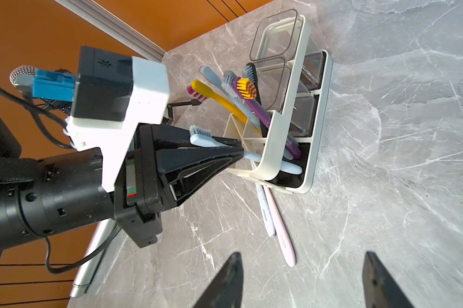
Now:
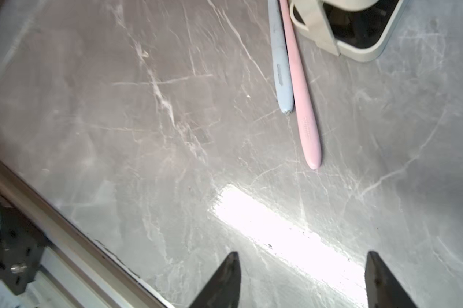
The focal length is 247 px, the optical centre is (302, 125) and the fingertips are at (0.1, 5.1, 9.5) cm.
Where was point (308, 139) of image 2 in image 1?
[286, 249]
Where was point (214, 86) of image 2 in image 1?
[234, 234]
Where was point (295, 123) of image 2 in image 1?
[278, 241]
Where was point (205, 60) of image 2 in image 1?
[228, 220]
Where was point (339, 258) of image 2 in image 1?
out of view
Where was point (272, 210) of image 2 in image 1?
[276, 306]
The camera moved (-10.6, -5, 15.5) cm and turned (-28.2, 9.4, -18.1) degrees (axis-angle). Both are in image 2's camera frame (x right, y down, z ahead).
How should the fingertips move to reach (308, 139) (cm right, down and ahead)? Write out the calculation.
Same point in image 1: (286, 249)
Lens distortion: small
Corrected for the turn = (286, 249) rotated by (28.2, -9.4, 18.1) degrees = (231, 105)
Disparity in x = 231 - 308 = -77 px
Pixels from centre = 231 - 302 = -71 px
Depth = (focal length · move right - pixels from centre · move ahead) / disparity = (247 · (-10.6) - (-71) · 15.5) / (-77) = (-2618.2 - (-1100.5)) / (-77) = -1517.7 / (-77) = 19.7 cm
Right of the camera = (x - centre x) · depth / focal length = (308 - 302) · 19.7 / 247 = 0.5 cm
Down from the camera = (y - centre y) · depth / focal length = (139 - 125) · 19.7 / 247 = 1.1 cm
Offset = (right, down, depth) - fingertips = (0.5, 1.1, 19.7) - (0.1, 5.1, 9.5) = (0.4, -4.0, 10.2) cm
Is that point where the fingertips would close? no
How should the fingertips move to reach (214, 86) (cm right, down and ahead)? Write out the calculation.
Same point in image 1: (234, 234)
Lens distortion: small
Corrected for the turn = (234, 234) rotated by (28.2, -9.4, 18.1) degrees = (182, 78)
Disparity in x = 182 - 214 = -32 px
Pixels from centre = 182 - 302 = -120 px
Depth = (focal length · move right - pixels from centre · move ahead) / disparity = (247 · (-10.6) - (-120) · 15.5) / (-32) = (-2618.2 - (-1860)) / (-32) = -758.2 / (-32) = 23.7 cm
Right of the camera ≈ -8.5 cm
Down from the camera ≈ -3.4 cm
Offset = (right, down, depth) - fingertips = (-8.5, -3.4, 23.7) - (0.1, 5.1, 9.5) = (-8.6, -8.5, 14.2) cm
Is that point where the fingertips would close? no
